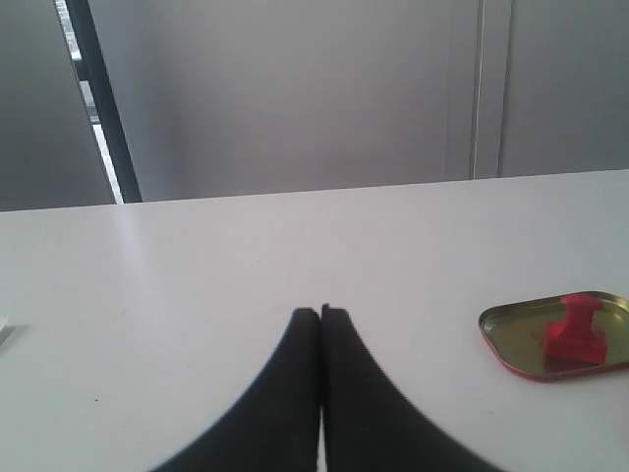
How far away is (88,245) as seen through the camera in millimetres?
641

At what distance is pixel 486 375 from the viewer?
367mm

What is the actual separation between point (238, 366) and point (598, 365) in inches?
10.83

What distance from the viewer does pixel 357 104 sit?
880mm

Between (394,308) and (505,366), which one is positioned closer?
(505,366)

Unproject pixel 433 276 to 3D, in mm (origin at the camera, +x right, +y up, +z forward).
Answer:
(125, -65, 501)

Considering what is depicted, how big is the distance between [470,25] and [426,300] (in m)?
0.563

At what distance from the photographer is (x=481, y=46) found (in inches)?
33.00

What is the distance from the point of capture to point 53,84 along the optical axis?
85.5 cm

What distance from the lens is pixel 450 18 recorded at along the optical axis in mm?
821

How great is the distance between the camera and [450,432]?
32.3 cm

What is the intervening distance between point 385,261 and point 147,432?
29.6 centimetres

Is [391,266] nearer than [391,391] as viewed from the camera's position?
No

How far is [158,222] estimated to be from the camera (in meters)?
0.696

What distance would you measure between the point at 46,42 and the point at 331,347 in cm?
91.9

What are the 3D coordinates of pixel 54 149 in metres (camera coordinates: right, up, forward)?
(-0.477, 0.118, 0.902)

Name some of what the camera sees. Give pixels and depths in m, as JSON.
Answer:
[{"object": "gold lid", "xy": [511, 339], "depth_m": 0.398}, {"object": "red stamp", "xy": [575, 331], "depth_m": 0.367}]

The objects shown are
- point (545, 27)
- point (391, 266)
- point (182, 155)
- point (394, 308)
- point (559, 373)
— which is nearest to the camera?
point (559, 373)
